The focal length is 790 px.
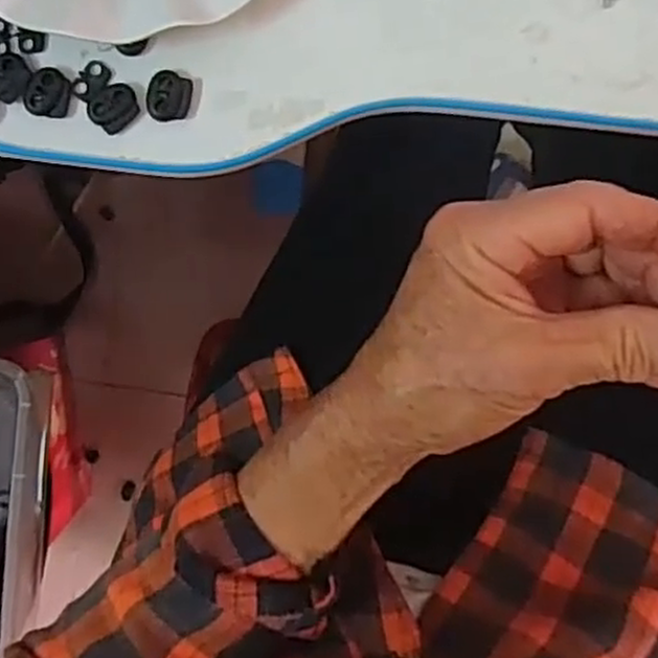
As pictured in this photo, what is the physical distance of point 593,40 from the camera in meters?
0.333

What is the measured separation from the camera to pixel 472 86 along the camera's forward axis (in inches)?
13.14

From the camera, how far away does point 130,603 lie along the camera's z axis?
0.339 meters

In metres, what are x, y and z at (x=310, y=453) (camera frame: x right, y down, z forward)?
(-0.009, 0.045, 0.310)

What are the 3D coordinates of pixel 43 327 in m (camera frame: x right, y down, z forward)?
(-0.334, 0.000, 0.899)

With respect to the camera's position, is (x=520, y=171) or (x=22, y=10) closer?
(x=22, y=10)

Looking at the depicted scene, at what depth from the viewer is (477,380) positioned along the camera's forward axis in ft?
0.900

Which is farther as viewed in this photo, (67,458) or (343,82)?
(67,458)

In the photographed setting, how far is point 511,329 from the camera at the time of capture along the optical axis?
0.272 meters

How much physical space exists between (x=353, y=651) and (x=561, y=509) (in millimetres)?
135

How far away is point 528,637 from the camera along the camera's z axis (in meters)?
0.387

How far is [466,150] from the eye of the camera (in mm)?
423

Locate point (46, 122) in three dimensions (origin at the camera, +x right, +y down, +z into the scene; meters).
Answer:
(-0.122, -0.088, 0.320)

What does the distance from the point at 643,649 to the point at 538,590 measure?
46 millimetres

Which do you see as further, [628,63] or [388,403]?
[628,63]

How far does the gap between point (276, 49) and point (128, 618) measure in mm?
244

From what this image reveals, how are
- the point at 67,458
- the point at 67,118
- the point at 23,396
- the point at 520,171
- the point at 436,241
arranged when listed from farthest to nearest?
the point at 67,458
the point at 23,396
the point at 520,171
the point at 67,118
the point at 436,241

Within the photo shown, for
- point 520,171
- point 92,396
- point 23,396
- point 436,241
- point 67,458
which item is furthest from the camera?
point 92,396

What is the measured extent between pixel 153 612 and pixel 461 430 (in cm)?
15.1

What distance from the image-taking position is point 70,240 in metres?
0.975

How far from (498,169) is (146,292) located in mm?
634

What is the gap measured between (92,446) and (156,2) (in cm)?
76.0

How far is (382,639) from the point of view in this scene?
1.255ft
